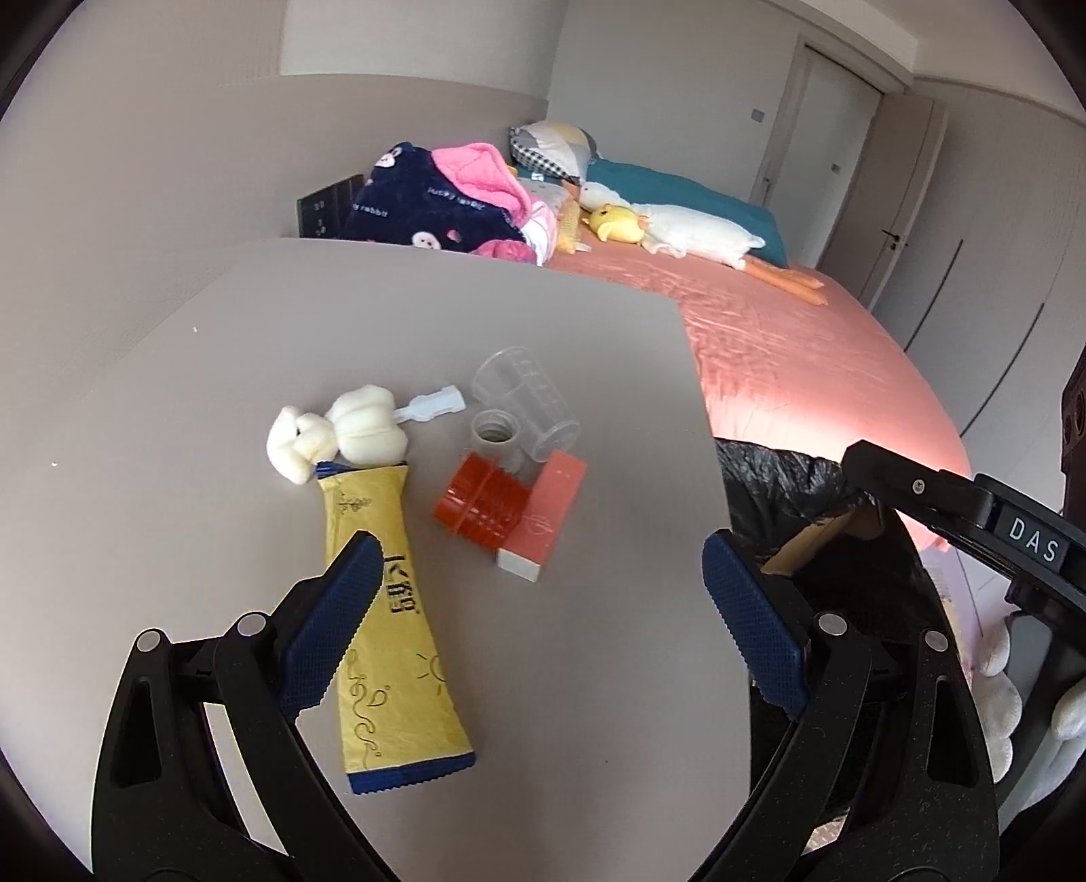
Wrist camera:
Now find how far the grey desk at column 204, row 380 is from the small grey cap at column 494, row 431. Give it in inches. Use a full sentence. The direct distance between the small grey cap at column 494, row 431 and the grey desk at column 204, row 380 works out to 8.8 inches.
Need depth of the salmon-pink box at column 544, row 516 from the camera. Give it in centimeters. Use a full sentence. Measured from the camera, the salmon-pink box at column 544, row 516 is 18.8 centimeters away.
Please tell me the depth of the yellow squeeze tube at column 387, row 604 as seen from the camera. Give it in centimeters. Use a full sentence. From where the picture was taken, the yellow squeeze tube at column 387, row 604 is about 14.0 centimeters away.
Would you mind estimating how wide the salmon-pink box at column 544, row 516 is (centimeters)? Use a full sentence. In reality, the salmon-pink box at column 544, row 516 is 1.9 centimeters wide.
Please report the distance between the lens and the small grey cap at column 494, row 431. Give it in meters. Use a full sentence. The z-distance from the camera to the small grey cap at column 494, row 431 is 0.223 meters.
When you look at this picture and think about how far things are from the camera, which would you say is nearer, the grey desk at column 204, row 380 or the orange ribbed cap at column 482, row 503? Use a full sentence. Between the grey desk at column 204, row 380 and the orange ribbed cap at column 482, row 503, the lens is nearest to the orange ribbed cap.
